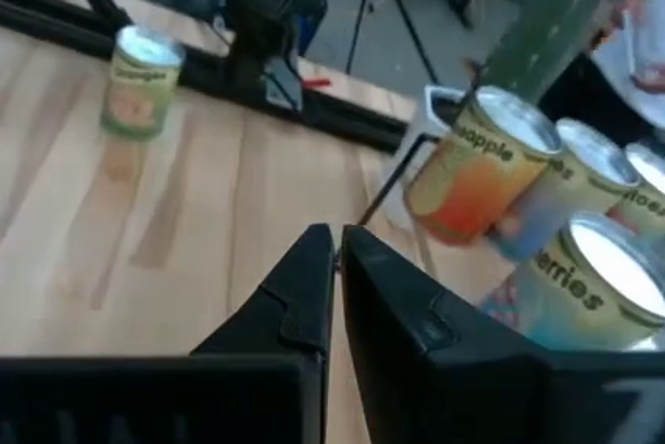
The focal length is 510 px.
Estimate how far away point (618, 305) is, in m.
0.239
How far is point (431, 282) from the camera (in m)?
0.079
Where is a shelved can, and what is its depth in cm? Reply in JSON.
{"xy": [147, 61], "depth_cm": 48.1}
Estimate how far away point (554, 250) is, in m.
0.263
